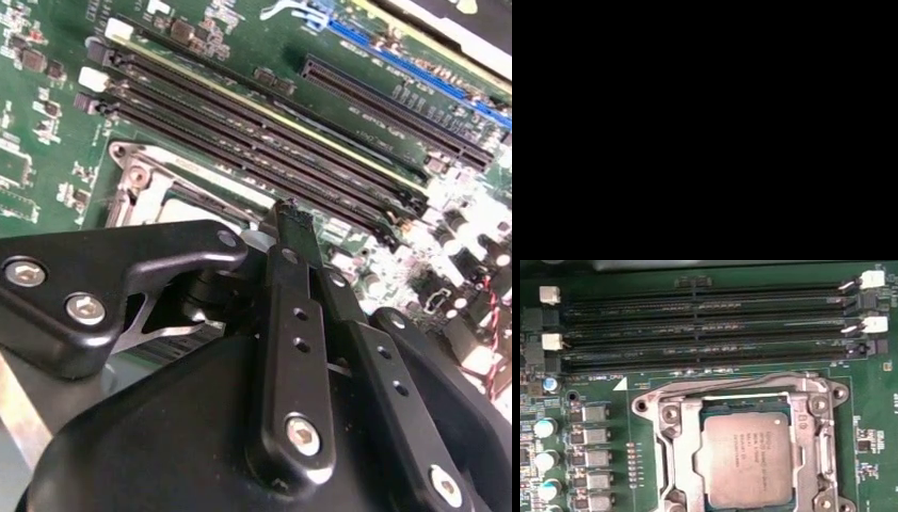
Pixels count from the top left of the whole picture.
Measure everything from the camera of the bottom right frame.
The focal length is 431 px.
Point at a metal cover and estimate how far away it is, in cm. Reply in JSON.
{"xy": [823, 431], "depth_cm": 20.0}
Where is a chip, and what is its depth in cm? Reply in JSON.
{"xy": [750, 460], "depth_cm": 19.6}
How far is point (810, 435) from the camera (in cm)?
19.9
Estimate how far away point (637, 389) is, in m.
0.202
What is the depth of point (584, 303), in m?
0.198
